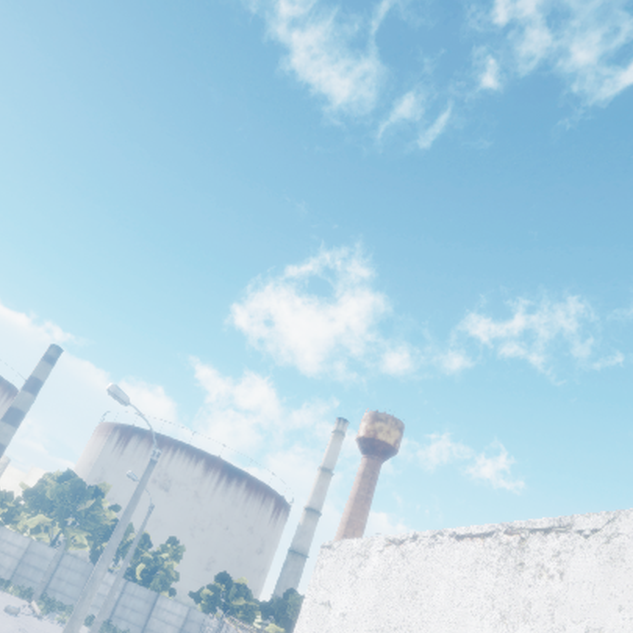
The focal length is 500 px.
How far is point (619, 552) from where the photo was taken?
5226 millimetres

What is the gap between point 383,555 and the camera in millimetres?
9775

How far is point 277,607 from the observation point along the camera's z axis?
4433 centimetres

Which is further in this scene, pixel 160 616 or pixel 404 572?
pixel 160 616

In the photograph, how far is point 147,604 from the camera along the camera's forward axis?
123 feet

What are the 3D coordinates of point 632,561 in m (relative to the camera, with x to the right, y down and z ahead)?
(3.03, 2.43, 5.05)

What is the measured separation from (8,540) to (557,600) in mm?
44461

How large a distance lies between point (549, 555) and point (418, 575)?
2.95 metres

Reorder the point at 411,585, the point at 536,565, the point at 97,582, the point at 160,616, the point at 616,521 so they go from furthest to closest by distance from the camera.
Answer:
the point at 160,616, the point at 97,582, the point at 411,585, the point at 536,565, the point at 616,521

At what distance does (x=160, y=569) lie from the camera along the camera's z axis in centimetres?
4302

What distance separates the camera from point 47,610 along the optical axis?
3046cm

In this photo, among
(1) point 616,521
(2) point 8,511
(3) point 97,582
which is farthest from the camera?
(2) point 8,511

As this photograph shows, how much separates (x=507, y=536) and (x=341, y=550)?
615 cm

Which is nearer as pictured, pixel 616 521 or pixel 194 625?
pixel 616 521

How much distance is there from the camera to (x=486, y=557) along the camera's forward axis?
697 centimetres

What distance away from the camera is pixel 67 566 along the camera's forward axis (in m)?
36.7

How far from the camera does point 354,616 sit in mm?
9609

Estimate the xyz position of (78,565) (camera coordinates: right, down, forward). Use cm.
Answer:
(-1984, 2079, 3703)

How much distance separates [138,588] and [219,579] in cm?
807

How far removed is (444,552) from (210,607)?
4203cm

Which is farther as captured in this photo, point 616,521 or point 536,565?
point 536,565

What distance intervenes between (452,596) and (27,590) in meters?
40.2

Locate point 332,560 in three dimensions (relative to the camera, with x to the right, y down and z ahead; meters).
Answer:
(0.36, 6.27, 12.18)
